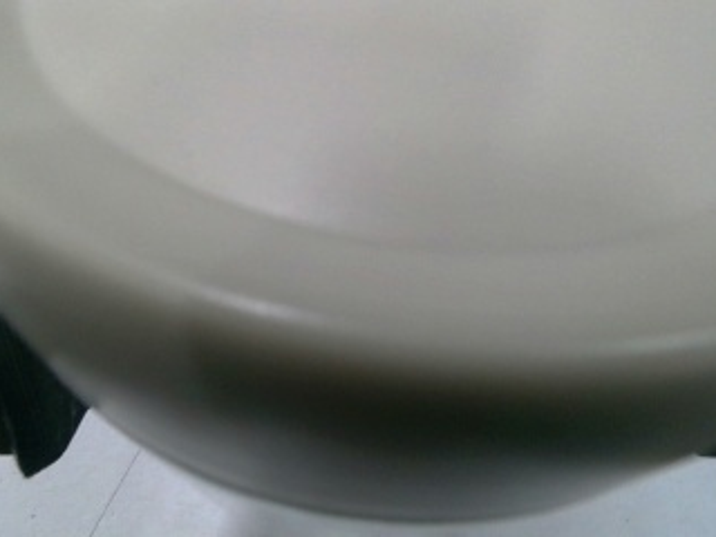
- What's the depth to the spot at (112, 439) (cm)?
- about 16.9 centimeters
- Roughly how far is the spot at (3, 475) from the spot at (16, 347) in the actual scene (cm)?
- about 13.4 centimeters
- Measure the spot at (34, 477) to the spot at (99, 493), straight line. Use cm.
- about 2.4 centimeters
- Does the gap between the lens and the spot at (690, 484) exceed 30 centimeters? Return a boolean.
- false
